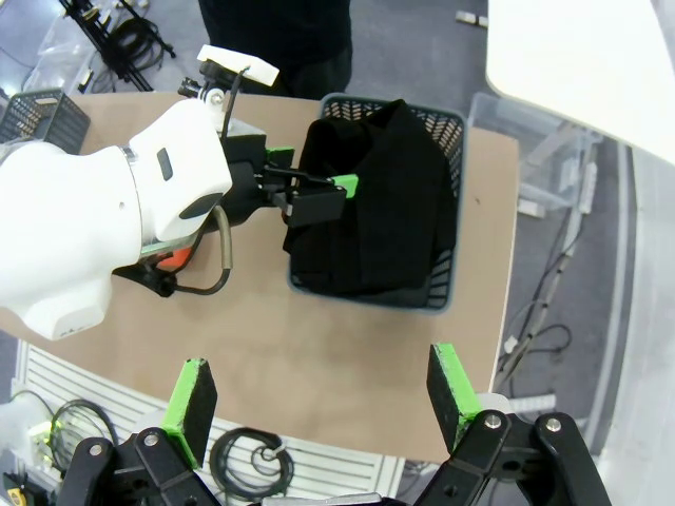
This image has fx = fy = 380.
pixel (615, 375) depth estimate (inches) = 52.5
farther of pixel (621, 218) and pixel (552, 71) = pixel (621, 218)
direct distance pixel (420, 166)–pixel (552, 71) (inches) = 20.5
